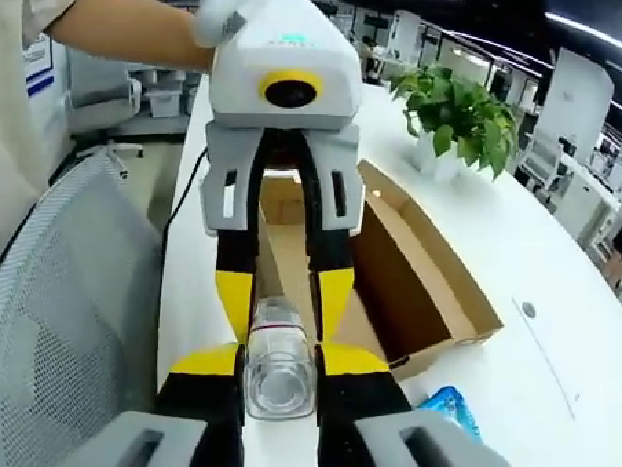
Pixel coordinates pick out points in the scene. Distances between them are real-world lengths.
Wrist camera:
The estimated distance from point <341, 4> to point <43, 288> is 693 centimeters.
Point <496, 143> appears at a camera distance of 57 centimeters.
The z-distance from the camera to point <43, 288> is 17 centimeters.
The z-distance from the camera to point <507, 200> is 77 centimeters.
